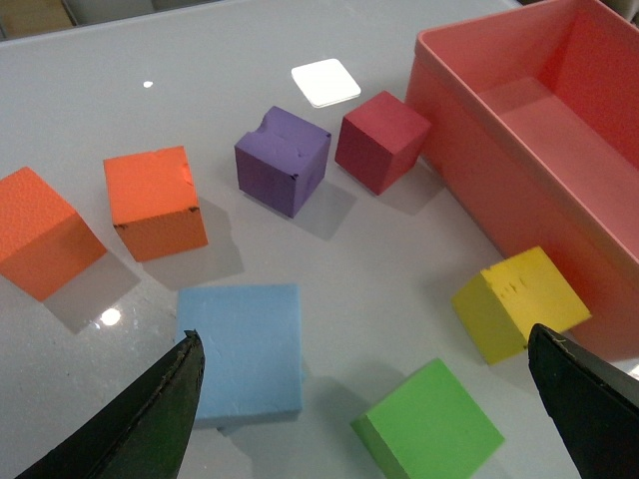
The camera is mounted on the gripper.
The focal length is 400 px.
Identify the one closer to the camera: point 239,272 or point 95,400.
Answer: Point 95,400
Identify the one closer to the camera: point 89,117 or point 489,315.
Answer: Point 489,315
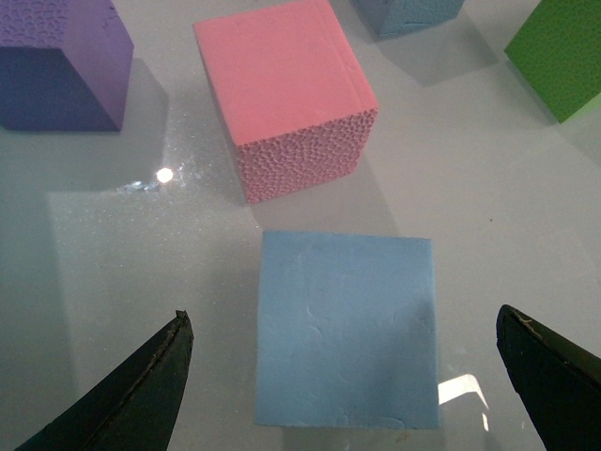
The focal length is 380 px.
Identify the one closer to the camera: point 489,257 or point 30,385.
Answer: Point 30,385
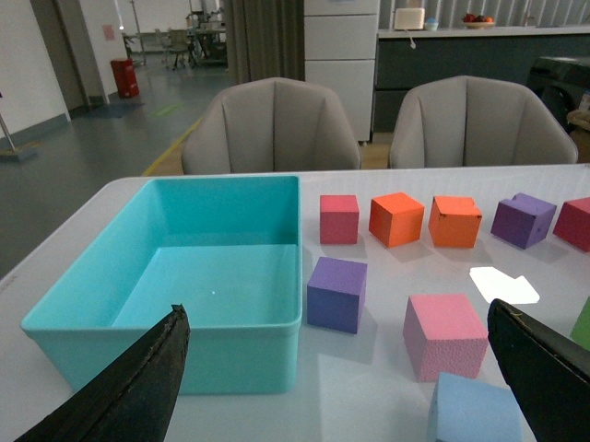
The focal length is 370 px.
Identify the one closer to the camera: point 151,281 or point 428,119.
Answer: Point 151,281
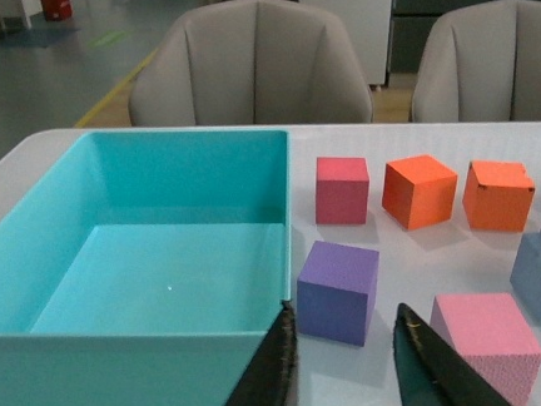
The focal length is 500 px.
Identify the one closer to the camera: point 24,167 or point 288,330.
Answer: Point 288,330
